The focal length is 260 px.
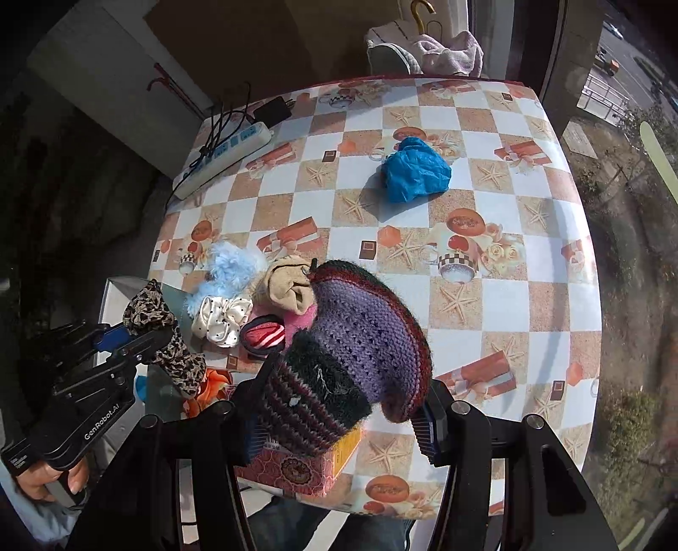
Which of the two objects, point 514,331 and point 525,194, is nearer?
point 514,331

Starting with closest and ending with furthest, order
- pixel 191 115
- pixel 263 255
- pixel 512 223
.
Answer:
1. pixel 512 223
2. pixel 263 255
3. pixel 191 115

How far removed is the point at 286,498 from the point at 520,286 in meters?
0.41

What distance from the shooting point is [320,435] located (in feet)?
0.24

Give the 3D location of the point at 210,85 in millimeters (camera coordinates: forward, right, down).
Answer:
(775, -575, -894)

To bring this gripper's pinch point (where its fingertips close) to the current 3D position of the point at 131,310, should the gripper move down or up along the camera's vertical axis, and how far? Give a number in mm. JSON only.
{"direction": "up", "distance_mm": 21}

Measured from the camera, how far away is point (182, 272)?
1.324 feet

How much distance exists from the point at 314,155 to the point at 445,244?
25.3 cm

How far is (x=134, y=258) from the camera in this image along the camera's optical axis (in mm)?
1298

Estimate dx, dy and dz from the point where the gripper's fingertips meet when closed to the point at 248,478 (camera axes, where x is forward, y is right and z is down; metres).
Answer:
(0.022, -0.072, 0.107)

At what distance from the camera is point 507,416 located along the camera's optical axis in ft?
0.78

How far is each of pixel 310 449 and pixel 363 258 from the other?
10.67 inches

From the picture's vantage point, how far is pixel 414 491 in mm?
237

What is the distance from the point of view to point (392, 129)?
36.5cm

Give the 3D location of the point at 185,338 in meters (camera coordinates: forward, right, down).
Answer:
(0.322, -0.223, 0.070)

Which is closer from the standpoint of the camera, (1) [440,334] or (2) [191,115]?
(1) [440,334]

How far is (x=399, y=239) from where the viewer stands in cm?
32.0

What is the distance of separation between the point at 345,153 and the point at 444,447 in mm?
405

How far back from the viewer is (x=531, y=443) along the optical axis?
51 millimetres

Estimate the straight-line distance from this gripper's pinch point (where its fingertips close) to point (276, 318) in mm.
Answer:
203

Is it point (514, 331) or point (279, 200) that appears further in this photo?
point (279, 200)

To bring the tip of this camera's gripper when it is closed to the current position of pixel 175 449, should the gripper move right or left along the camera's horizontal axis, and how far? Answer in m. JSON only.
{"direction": "left", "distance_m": 0.052}

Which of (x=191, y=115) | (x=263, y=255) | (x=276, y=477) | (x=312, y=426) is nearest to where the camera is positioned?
(x=312, y=426)

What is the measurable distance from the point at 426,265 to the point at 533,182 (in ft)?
0.73

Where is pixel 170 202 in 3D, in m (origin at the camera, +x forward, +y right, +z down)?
(0.464, -0.376, -0.192)

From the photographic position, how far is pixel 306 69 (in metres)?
0.65

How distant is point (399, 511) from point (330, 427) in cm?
29.1
